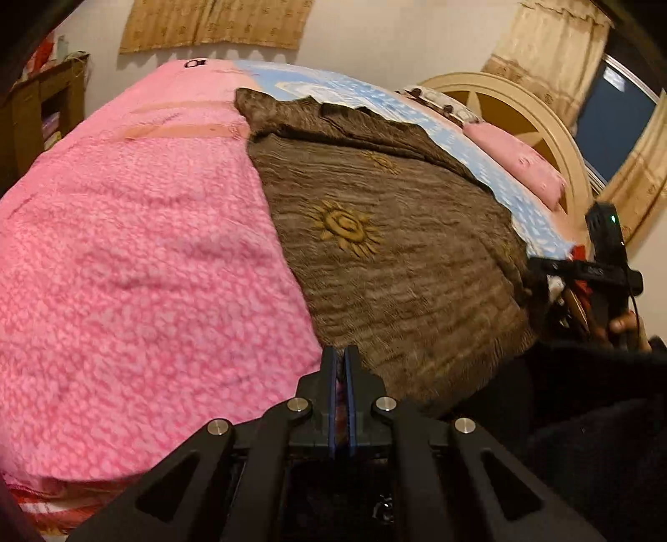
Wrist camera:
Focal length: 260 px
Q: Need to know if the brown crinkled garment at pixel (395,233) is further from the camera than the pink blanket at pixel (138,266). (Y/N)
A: Y
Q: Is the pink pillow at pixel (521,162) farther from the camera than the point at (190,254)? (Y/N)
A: Y
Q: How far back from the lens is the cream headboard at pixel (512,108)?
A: Its depth is about 104.6cm.
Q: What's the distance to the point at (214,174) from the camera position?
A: About 15.9cm.
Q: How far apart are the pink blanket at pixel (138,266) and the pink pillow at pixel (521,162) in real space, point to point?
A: Close to 125.5cm.
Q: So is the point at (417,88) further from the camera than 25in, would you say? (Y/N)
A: Y
